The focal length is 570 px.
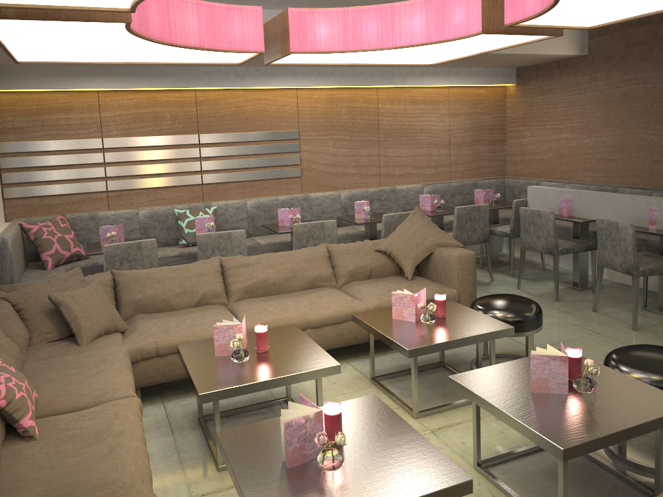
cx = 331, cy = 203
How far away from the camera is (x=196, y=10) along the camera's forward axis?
2.63 metres

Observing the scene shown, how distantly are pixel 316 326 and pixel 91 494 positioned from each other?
1867mm

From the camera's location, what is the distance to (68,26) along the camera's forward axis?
2.06m

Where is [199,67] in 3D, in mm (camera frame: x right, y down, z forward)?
(-1278, -1312, 5524)

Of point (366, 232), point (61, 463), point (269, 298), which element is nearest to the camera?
point (61, 463)

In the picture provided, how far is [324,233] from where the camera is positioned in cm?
479

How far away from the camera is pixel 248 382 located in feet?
8.26

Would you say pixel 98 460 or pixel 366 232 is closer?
pixel 98 460

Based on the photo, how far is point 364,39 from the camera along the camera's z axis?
9.67 feet

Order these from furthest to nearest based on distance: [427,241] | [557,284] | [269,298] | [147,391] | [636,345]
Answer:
[557,284] > [427,241] > [269,298] > [147,391] > [636,345]

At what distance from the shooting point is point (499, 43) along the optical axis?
2.97m

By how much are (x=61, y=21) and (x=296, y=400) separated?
88.9 inches

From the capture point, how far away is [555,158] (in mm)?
6529

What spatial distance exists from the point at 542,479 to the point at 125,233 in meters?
4.23

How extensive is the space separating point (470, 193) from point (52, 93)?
4630 millimetres

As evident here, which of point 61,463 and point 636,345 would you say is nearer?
point 61,463

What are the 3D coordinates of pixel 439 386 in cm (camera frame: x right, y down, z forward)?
(63, 106, 331)

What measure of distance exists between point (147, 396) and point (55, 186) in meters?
2.75

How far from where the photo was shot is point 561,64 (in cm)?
633

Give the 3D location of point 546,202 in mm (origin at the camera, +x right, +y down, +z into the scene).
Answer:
(2016, -12, 5376)

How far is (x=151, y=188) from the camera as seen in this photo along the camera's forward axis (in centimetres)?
564

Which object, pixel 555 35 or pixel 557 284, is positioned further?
pixel 557 284

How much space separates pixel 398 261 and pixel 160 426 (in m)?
1.95
